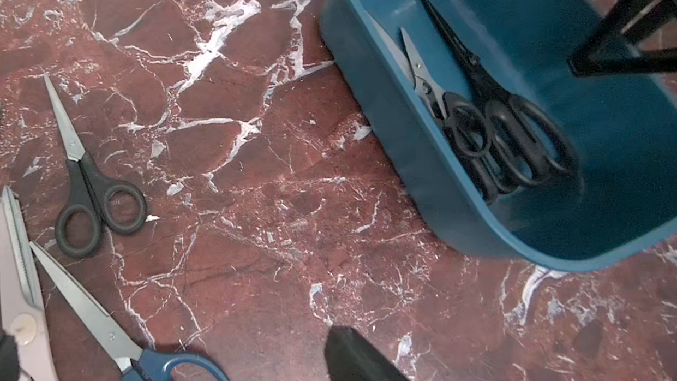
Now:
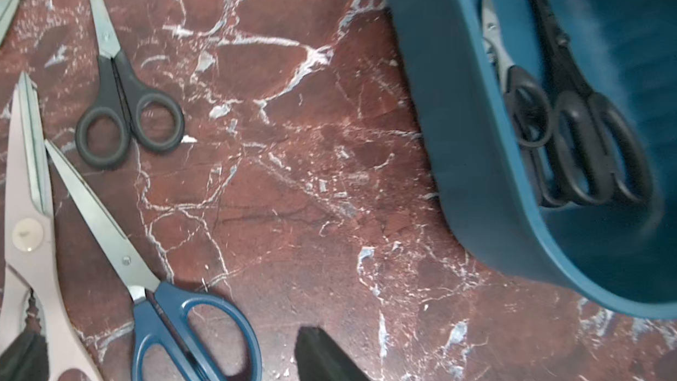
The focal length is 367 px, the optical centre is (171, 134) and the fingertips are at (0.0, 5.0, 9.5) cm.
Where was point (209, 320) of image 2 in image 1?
[190, 376]
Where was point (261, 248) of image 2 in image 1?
[226, 302]
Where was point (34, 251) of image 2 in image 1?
[30, 343]
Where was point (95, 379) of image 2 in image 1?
out of view
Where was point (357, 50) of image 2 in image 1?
[281, 116]
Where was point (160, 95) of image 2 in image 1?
[123, 185]
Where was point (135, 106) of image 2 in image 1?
[102, 198]
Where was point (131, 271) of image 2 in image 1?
[116, 345]
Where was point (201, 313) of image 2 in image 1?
[183, 371]
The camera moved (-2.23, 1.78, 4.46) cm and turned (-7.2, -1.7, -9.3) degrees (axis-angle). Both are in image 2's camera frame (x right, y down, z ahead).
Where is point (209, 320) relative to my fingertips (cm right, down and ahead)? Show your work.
Same point in image 1: (190, 376)
Lens distortion: small, but non-square pixels can throw off triangulation
Estimated depth ≈ 20.1 cm
Right of the camera ≈ 2.1 cm
Down from the camera ≈ 9.5 cm
Offset = (right, down, depth) - fingertips = (2.1, 9.5, 20.1) - (0.0, 5.0, 9.5) = (2.1, 4.5, 10.6) cm
Would the fingertips close on that exact spot? no
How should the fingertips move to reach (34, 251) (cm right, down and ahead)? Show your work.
Same point in image 1: (30, 343)
Lens distortion: small, but non-square pixels can throw off triangulation
Estimated depth ≈ 19.6 cm
Right of the camera ≈ -7.3 cm
Down from the camera ≈ 5.9 cm
Offset = (right, down, depth) - fingertips = (-7.3, 5.9, 19.6) - (0.0, 5.0, 9.5) = (-7.3, 0.9, 10.1) cm
Would the fingertips close on that exact spot? no
